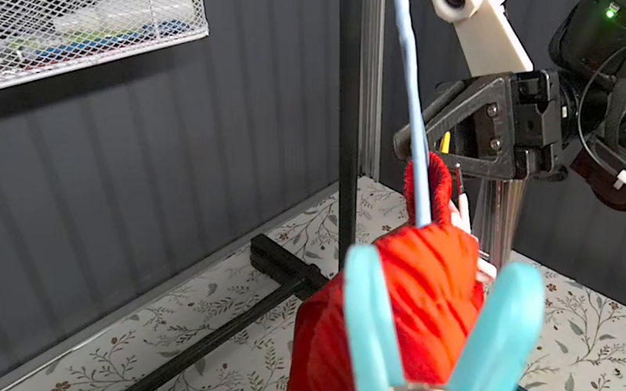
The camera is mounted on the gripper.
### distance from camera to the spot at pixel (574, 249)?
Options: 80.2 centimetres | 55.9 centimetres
80.2 centimetres

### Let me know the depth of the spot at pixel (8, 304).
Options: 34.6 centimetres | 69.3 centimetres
69.3 centimetres

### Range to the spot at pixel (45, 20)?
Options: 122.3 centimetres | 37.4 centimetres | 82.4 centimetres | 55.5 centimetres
55.5 centimetres

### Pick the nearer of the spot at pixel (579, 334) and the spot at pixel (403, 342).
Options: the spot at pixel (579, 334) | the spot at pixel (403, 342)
the spot at pixel (403, 342)

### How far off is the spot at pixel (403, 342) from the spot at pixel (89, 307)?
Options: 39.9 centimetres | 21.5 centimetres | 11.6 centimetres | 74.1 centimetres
74.1 centimetres

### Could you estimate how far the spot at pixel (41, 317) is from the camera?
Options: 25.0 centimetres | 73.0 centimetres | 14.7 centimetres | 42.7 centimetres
73.0 centimetres

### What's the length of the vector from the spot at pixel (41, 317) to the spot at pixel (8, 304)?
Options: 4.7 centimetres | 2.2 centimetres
4.7 centimetres

